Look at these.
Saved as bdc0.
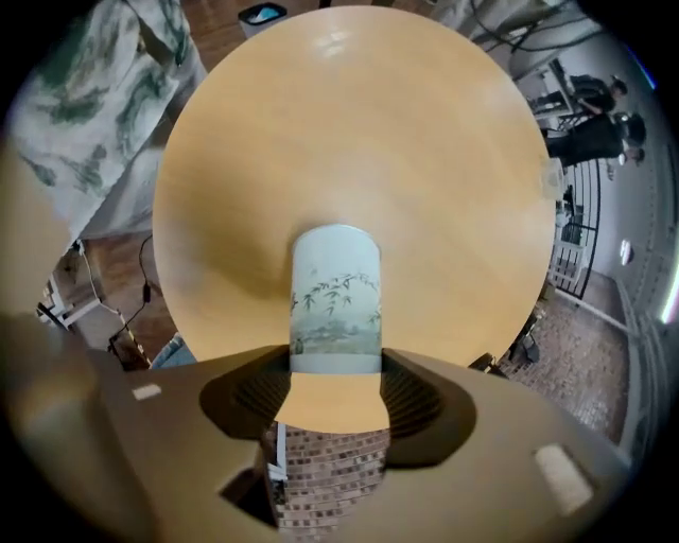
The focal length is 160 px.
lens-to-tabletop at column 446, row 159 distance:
0.148m
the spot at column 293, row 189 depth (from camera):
0.133m
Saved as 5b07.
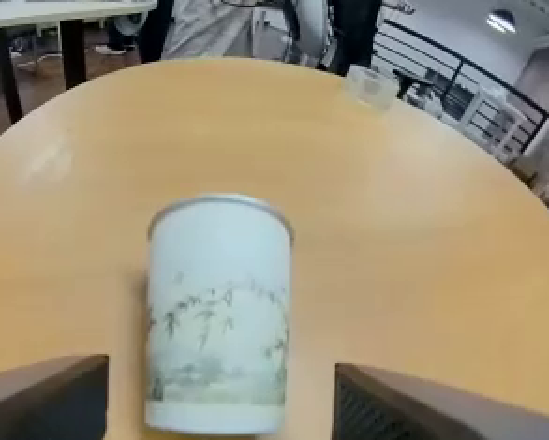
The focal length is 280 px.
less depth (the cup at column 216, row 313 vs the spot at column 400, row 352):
the cup at column 216, row 313
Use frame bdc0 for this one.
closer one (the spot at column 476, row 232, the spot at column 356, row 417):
the spot at column 476, row 232
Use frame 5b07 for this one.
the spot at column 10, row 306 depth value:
0.113m
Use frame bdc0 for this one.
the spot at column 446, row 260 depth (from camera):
0.191m
